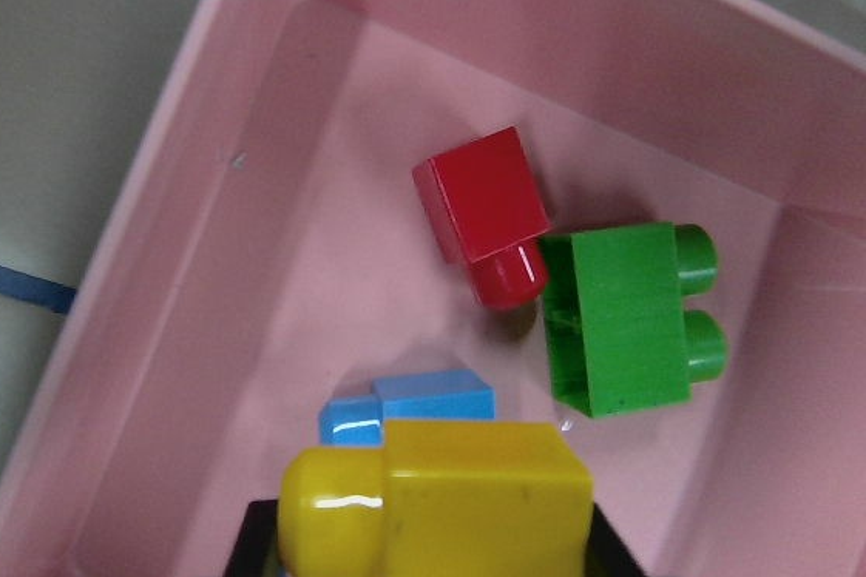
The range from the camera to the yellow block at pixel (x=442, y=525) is 13 centimetres.
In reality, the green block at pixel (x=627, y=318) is 6 centimetres wide.
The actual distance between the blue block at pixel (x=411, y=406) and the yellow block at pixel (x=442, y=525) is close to 11 centimetres.
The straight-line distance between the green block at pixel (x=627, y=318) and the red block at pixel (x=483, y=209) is 6 centimetres.
